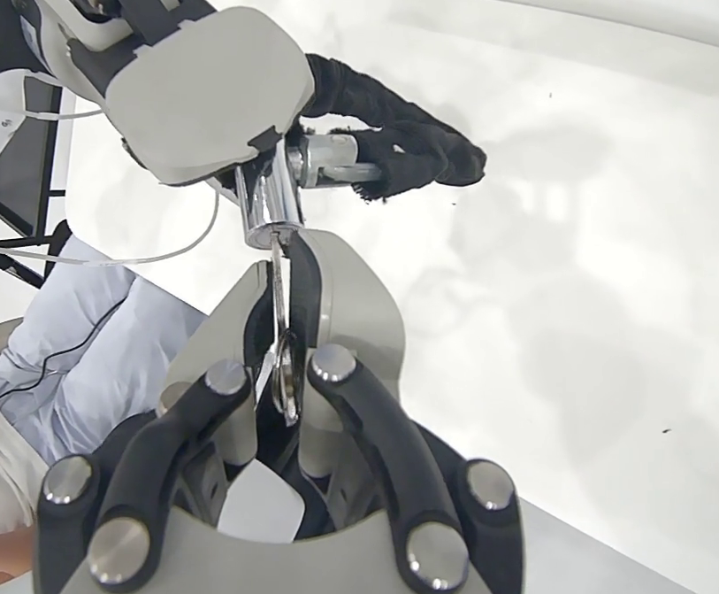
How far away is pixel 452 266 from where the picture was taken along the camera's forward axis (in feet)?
1.348

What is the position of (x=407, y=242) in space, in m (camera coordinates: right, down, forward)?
(0.044, -0.053, 0.420)

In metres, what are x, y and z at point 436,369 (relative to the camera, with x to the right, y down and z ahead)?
(0.073, 0.071, 0.438)

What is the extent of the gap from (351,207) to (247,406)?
1.200 ft

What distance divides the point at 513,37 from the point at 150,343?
0.661 metres

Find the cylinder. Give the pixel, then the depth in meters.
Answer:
(270, 202), 0.120 meters

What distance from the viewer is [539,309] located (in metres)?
0.392

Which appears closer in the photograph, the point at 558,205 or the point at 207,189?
the point at 558,205

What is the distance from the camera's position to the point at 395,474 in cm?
7.1

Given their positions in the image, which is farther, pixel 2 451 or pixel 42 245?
pixel 42 245

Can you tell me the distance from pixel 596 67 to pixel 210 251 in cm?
43.1

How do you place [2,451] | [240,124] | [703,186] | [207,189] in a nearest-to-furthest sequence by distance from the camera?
[240,124], [703,186], [207,189], [2,451]

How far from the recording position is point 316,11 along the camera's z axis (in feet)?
1.300

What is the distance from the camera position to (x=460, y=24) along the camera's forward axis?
358 mm

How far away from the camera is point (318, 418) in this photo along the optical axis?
8.5cm

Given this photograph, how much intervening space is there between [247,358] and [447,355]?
352 millimetres

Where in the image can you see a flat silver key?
(281,333)

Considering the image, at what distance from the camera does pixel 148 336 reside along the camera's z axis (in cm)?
68.4

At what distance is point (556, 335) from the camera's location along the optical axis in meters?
0.391
